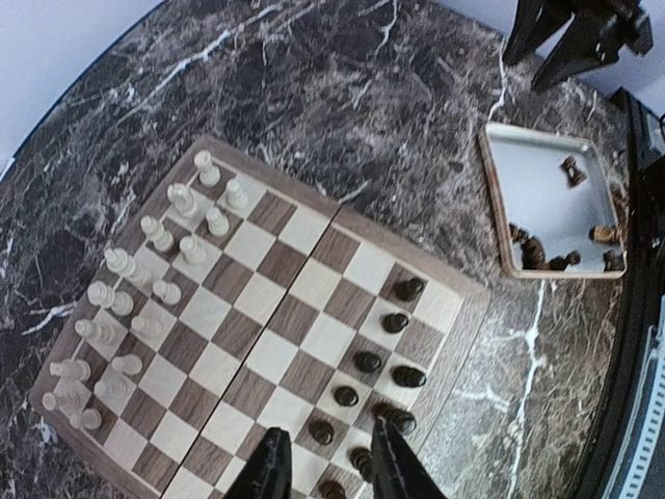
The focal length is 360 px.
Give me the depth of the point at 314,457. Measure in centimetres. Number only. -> 22.0
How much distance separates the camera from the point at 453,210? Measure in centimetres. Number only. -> 31.5
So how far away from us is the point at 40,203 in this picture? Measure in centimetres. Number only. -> 29.4
